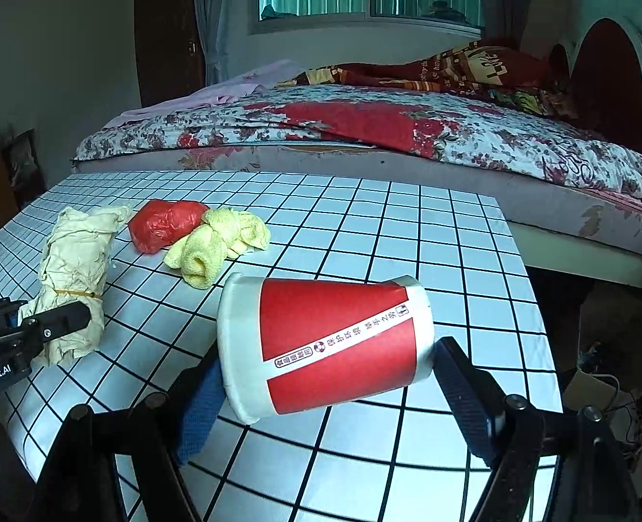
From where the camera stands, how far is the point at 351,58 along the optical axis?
1523mm

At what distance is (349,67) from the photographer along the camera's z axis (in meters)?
1.182

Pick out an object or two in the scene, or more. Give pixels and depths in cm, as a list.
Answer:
- red cup (331, 343): 10.0 cm

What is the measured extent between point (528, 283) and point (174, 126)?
0.725 m

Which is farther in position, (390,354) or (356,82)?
(356,82)

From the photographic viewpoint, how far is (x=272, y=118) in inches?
20.13

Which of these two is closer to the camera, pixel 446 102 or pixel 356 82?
pixel 446 102

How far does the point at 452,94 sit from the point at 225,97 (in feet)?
2.824

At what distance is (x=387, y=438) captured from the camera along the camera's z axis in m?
0.148

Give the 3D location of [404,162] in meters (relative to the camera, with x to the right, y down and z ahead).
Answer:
(0.140, -0.166, 0.465)

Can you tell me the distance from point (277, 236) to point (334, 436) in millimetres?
226

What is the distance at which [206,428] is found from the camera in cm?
7.9

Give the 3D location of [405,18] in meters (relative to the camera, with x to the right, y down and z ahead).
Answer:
(0.505, -1.507, 1.319)

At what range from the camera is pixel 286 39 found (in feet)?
5.097

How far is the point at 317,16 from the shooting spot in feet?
4.735

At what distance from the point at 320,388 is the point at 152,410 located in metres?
0.059

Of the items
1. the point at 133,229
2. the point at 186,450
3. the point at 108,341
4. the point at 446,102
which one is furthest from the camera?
the point at 446,102

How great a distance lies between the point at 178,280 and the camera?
0.277 meters
